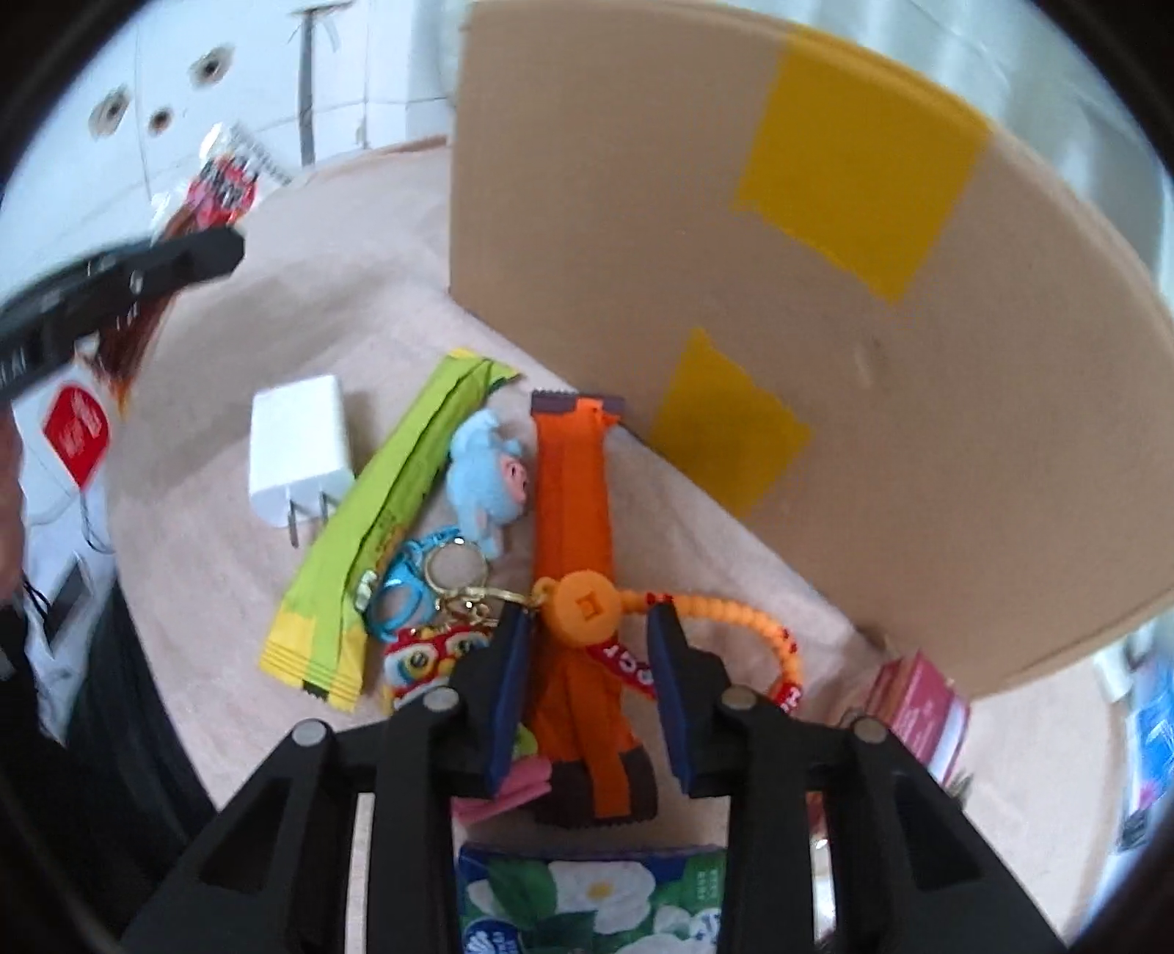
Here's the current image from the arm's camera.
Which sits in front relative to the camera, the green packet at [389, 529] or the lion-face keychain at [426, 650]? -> The lion-face keychain
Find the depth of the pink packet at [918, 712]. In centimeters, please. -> About 10.8 cm
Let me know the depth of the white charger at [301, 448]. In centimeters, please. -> About 13.6 cm
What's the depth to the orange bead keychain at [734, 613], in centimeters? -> About 14.0 cm
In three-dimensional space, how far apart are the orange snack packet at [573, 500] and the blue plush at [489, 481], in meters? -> About 0.029 m
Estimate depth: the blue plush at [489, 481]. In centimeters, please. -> About 14.9 cm
